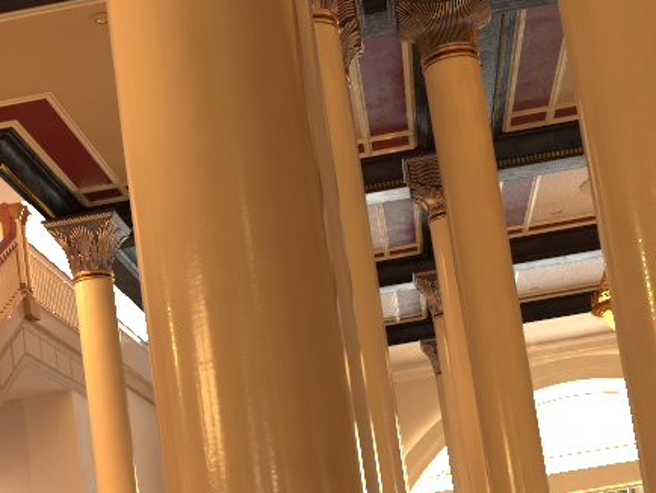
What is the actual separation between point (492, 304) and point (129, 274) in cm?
673

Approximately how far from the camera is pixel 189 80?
2330 mm

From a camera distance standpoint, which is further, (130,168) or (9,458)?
(9,458)

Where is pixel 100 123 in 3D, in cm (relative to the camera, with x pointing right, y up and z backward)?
(-182, 96, -1072)

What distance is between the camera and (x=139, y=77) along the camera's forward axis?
238 centimetres

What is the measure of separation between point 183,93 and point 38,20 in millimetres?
6915

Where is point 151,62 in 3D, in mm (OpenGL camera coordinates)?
(-311, 316, -2365)

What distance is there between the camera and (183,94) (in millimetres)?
2326

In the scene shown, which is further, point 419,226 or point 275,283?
point 419,226

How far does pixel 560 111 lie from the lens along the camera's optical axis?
1209 centimetres

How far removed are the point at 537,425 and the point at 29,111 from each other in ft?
15.9

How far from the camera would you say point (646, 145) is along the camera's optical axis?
225 centimetres

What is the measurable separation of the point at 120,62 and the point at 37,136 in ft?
28.2

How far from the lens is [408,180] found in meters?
11.6

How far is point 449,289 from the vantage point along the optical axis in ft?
37.6

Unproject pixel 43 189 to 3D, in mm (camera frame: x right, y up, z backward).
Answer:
(-2480, 478, -11620)

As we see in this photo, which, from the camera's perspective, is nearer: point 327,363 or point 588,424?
point 327,363

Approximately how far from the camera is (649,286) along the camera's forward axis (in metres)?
2.22

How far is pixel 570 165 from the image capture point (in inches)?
498

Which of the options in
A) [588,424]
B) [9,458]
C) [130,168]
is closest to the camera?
[130,168]

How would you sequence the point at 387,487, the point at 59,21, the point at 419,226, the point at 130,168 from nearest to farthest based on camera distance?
the point at 130,168, the point at 387,487, the point at 59,21, the point at 419,226

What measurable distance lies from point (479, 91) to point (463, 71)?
0.52ft

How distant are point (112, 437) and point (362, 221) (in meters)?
4.88
